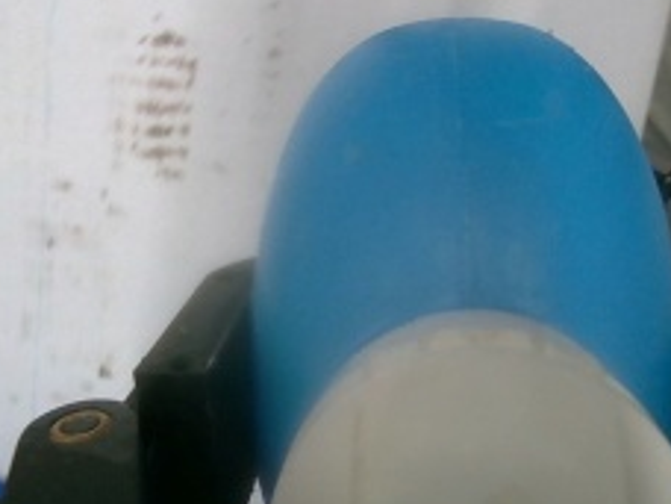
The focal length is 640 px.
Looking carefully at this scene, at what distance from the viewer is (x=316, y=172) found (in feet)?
0.290

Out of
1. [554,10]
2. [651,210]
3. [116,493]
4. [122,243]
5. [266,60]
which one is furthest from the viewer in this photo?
[122,243]

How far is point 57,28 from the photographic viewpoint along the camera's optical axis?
0.340 metres

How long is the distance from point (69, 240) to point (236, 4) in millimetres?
152

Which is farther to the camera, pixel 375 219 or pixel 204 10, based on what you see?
pixel 204 10

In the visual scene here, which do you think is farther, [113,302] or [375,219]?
[113,302]

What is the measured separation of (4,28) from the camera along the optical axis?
1.131ft

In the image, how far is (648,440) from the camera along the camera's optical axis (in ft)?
0.191

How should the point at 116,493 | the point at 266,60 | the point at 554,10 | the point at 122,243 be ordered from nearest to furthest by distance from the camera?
the point at 116,493 < the point at 554,10 < the point at 266,60 < the point at 122,243

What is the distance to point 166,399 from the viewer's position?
7.5cm

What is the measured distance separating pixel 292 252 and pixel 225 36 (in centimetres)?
27.0

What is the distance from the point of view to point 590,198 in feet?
0.258

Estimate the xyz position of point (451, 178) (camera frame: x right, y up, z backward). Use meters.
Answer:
(0.014, 0.009, -0.079)

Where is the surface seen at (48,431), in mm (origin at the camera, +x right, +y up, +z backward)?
(-32, -20, -73)

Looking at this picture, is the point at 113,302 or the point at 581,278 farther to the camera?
the point at 113,302

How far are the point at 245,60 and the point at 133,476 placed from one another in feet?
0.947

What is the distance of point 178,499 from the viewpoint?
78mm

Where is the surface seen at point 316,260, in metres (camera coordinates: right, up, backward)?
(-0.002, -0.001, -0.081)

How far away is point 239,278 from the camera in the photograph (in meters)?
0.101

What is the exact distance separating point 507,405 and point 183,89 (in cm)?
30.7

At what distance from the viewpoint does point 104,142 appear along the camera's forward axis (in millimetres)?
344

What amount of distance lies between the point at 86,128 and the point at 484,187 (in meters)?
0.310

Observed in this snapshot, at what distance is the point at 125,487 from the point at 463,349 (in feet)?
0.118
